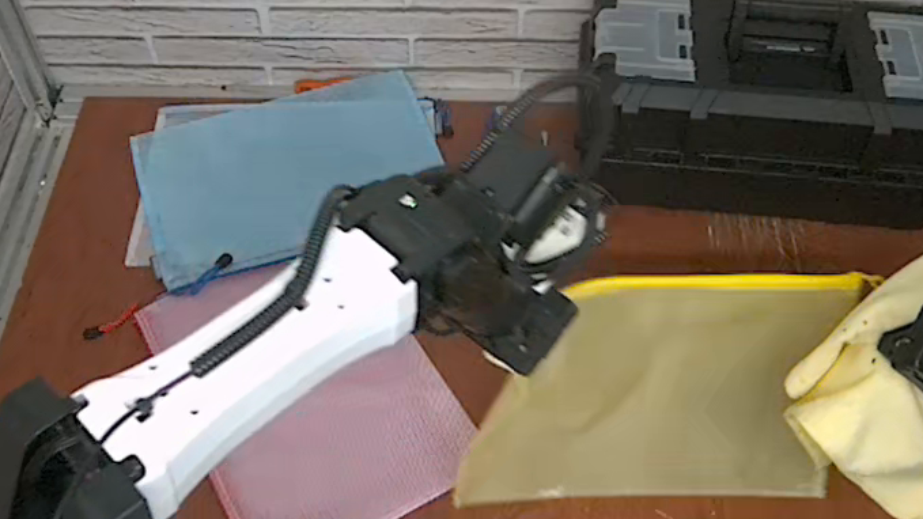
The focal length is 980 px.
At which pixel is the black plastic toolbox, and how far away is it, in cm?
(801, 106), 99.0 cm
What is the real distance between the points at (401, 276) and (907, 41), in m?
0.740
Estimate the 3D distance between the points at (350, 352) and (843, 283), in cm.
46.4
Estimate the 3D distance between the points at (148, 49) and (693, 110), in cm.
66.9
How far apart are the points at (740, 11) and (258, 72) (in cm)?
59.2
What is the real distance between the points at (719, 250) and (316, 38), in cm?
54.4
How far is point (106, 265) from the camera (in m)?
1.089
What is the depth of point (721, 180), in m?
1.016
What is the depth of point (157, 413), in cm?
46.8
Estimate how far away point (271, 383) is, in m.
0.493
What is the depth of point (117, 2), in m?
1.171
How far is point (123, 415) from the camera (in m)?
0.461
